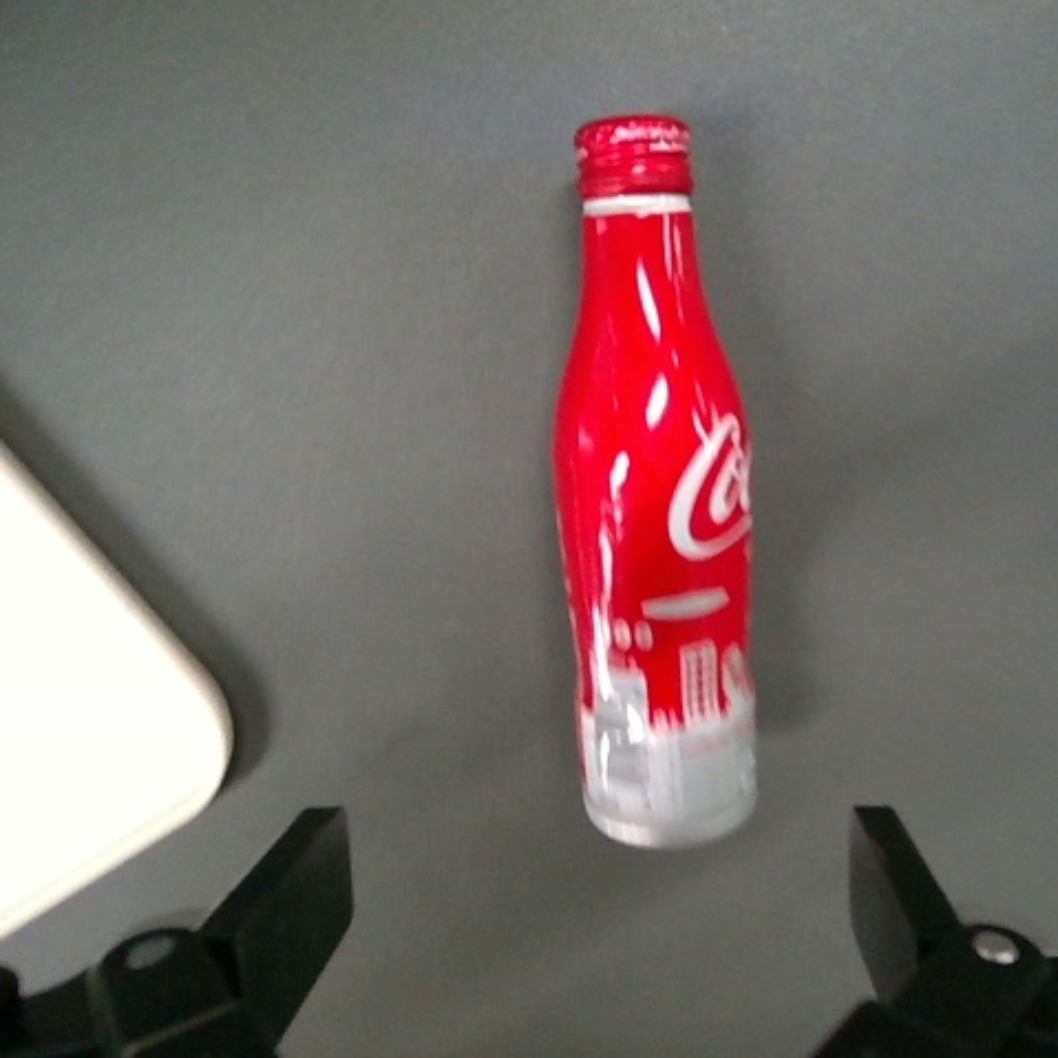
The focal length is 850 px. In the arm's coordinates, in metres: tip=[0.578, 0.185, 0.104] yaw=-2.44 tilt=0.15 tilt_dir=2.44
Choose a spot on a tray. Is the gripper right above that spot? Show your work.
Tray: at (40, 707)
Where the gripper would land: (598, 684)
Gap right in the picture ≈ -0.174 m
Gap up in the picture ≈ -0.026 m
Picture right, in the arm's axes = (cos(yaw), sin(yaw)) = (cos(-2.44), sin(-2.44)) = (-0.764, -0.645)
Picture up, in the arm's axes = (-sin(yaw), cos(yaw)) = (0.645, -0.764)
Move = gap right * picture right + gap up * picture up = -0.174 * (-0.764, -0.645) + (-0.026) * (0.645, -0.764) = (0.116, 0.132) m
Goal = tip + move = (0.578, 0.185) + (0.116, 0.132) = (0.694, 0.317) m
Distance to move = sqrt(0.116^2 + 0.132^2) = 0.176 m
Lined up (within 0.02 m)? 0.176 >= 0.02, so no
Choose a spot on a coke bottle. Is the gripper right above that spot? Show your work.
Coke bottle: at (657, 484)
Where the gripper would land: (598, 684)
Gap right in the picture ≈ 0.015 m
Gap up in the picture ≈ 0.050 m
Picture right, in the arm's axes = (cos(yaw), sin(yaw)) = (cos(-2.44), sin(-2.44)) = (-0.764, -0.645)
Picture up, in the arm's axes = (-sin(yaw), cos(yaw)) = (0.645, -0.764)
Move = gap right * picture right + gap up * picture up = 0.015 * (-0.764, -0.645) + 0.050 * (0.645, -0.764) = (0.021, -0.048) m
Goal = tip + move = (0.578, 0.185) + (0.021, -0.048) = (0.599, 0.137) m
Distance to move = sqrt(0.021^2 + (-0.048)^2) = 0.052 m
Lined up (within 0.02 m)? 0.052 >= 0.02, so no
